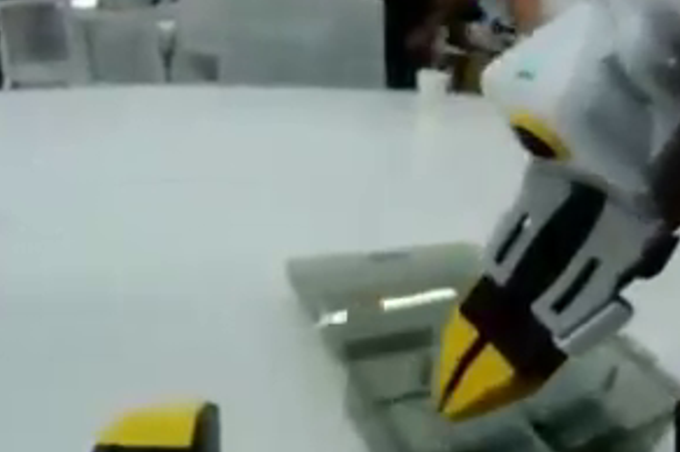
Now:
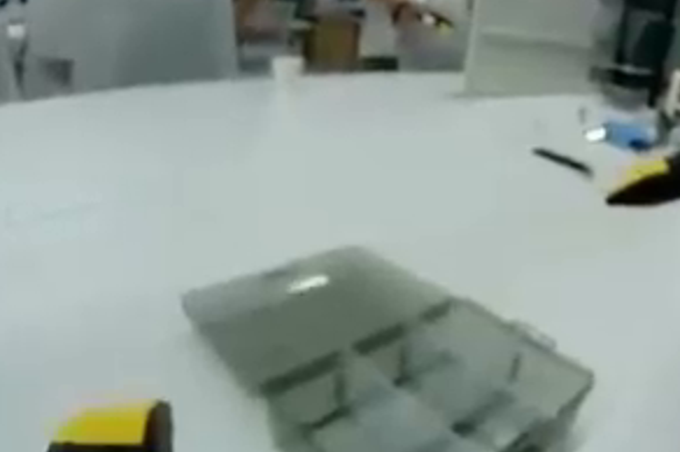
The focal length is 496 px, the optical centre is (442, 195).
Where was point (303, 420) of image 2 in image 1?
[381, 395]
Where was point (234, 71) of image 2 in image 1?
[381, 82]
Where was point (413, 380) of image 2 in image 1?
hidden
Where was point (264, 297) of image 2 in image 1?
[365, 274]
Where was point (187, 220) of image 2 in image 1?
[310, 202]
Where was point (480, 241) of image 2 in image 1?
hidden
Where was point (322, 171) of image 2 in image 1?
[453, 178]
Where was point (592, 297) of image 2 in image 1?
out of view
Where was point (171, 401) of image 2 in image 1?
[253, 354]
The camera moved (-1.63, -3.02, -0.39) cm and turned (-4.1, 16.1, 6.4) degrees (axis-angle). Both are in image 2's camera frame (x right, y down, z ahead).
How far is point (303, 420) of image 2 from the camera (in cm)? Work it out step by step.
In image 1: (381, 395)
Lens distortion: too large to triangulate
Estimated depth ≈ 26.4 cm
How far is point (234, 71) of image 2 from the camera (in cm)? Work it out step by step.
In image 1: (381, 82)
Lens distortion: too large to triangulate
Estimated depth ≈ 124.6 cm
